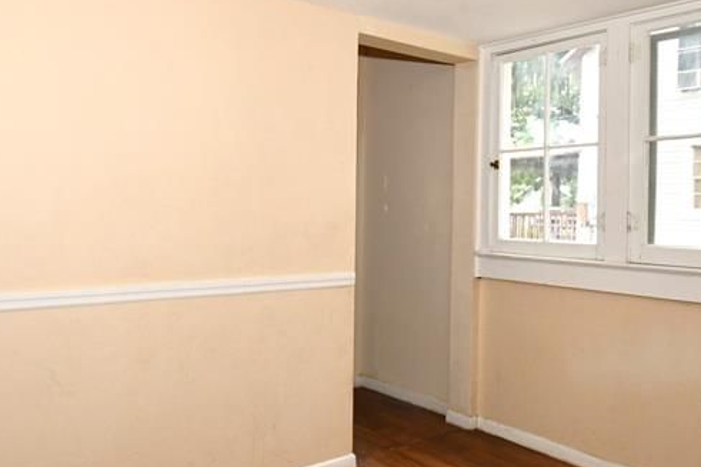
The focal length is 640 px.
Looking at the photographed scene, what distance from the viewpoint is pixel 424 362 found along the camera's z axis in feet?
13.5

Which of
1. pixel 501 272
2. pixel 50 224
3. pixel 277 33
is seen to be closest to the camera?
pixel 50 224

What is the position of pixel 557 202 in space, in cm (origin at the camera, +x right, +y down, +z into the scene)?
(106, -17, 340)

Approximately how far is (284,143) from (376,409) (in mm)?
1997

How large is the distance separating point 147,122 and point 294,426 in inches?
59.0

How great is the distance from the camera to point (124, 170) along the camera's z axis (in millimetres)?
2333

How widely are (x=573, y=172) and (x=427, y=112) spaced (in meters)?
1.05

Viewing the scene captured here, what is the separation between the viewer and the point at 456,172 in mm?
3798

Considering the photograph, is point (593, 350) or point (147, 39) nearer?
point (147, 39)

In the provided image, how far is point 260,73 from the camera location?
2705 millimetres

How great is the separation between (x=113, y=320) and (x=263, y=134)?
0.99 metres

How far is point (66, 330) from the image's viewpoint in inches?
87.2

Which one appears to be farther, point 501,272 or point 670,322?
point 501,272

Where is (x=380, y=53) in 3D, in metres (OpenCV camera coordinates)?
(0.18, -1.15, 4.05)

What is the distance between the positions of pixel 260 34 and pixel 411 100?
5.33 ft

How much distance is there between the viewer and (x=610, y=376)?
3155 mm

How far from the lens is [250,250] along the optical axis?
2.73m

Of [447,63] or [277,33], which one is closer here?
[277,33]

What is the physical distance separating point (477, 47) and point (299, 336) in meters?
1.93

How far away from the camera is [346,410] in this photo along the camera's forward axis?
3.13 meters

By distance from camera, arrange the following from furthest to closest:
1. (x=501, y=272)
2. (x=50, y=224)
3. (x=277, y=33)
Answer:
(x=501, y=272)
(x=277, y=33)
(x=50, y=224)

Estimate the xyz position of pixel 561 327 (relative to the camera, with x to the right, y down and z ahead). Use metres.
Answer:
(1.06, 0.47, 3.35)

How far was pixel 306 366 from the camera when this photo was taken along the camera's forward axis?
2.96 m
